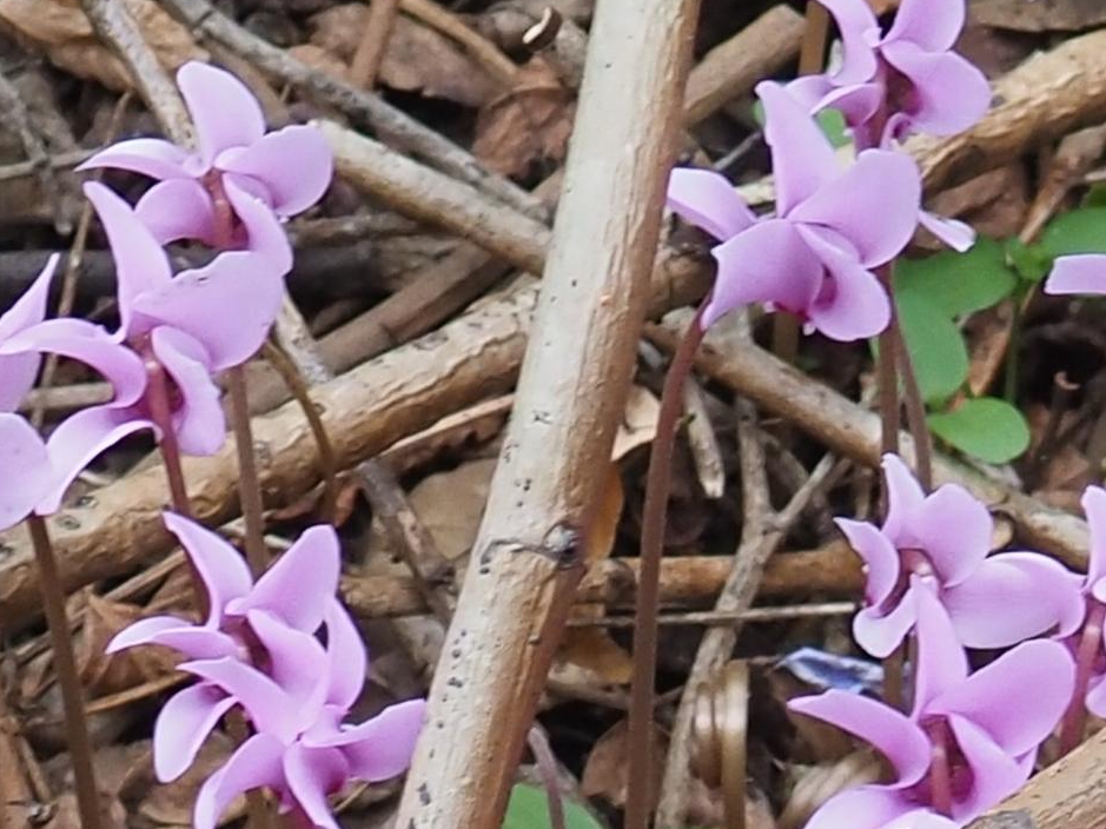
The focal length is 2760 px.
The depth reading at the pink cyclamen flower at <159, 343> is 0.247 metres.
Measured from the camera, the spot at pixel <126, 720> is 0.372 metres away.
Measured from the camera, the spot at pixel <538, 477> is 0.262 metres away.
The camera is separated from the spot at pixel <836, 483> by 0.392 metres.
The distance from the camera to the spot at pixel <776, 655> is 0.377 metres.
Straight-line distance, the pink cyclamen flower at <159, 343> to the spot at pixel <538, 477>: 0.039 metres.
